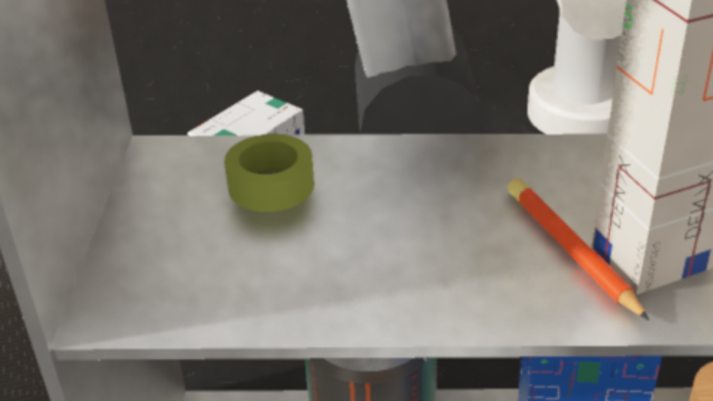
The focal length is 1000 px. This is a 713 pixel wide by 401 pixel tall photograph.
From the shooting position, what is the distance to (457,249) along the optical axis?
50.8 cm

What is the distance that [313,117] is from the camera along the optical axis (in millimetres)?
1049

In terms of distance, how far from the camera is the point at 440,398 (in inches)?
28.42

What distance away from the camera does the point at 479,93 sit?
42.42 inches

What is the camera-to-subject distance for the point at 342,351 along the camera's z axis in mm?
457

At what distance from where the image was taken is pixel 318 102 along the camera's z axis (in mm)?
1073

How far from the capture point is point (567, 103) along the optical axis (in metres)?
0.99

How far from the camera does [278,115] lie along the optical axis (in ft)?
2.91

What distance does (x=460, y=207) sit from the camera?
53.6 cm
